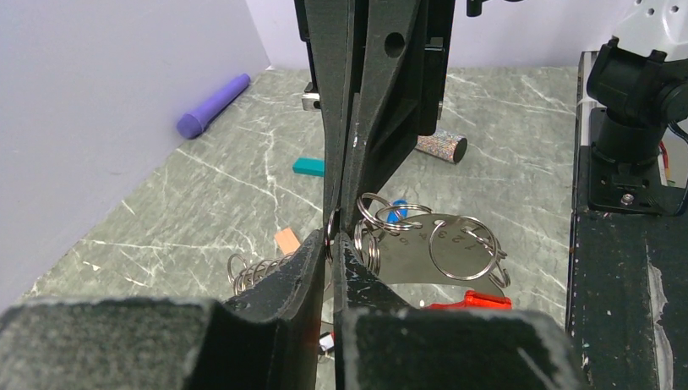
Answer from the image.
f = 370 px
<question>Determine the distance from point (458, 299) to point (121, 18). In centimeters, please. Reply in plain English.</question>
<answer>In the real scene, point (458, 299) and point (121, 18) are separated by 69.6 cm, point to point.</answer>
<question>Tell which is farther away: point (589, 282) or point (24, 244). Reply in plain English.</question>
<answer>Between point (24, 244) and point (589, 282), the one that lies farther from the camera is point (24, 244).</answer>
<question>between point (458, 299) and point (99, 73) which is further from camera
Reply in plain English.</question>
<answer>Comparing point (458, 299) with point (99, 73), the object at greater depth is point (99, 73).</answer>
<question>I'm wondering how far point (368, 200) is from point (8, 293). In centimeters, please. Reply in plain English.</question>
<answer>The 3D distance between point (8, 293) and point (368, 200) comes to 64.8 cm.</answer>
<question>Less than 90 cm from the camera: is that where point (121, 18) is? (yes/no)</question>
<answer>Yes.</answer>
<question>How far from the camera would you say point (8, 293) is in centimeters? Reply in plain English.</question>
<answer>As far as I can tell, point (8, 293) is 53.6 cm from the camera.</answer>
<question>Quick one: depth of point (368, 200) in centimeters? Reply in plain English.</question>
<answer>From the viewpoint of this photo, point (368, 200) is 16.2 cm away.</answer>
